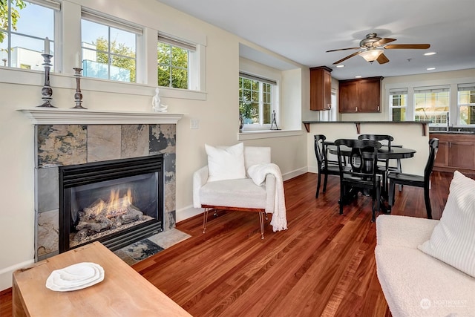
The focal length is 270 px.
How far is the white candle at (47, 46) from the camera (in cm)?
186.6
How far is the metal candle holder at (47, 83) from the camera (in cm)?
191.6
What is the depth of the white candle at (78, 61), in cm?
210.4
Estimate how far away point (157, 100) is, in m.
2.654
